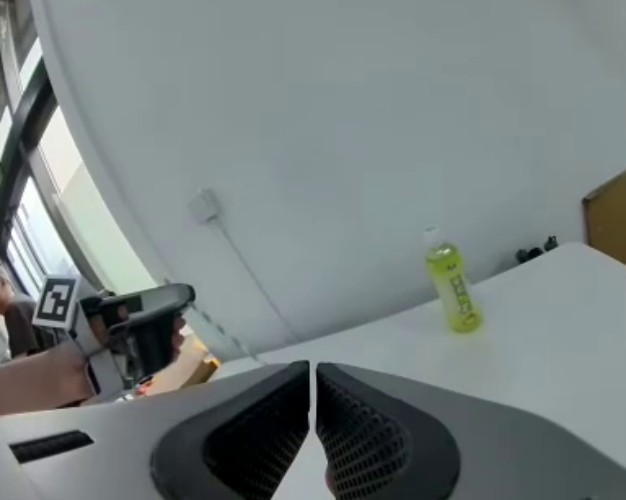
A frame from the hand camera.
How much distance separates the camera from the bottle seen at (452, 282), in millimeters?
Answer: 382 millimeters
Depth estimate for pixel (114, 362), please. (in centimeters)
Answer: 23.2 centimeters
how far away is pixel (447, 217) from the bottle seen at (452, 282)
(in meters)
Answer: 0.312 meters
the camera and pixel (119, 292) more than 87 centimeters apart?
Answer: yes
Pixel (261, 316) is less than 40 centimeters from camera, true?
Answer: no
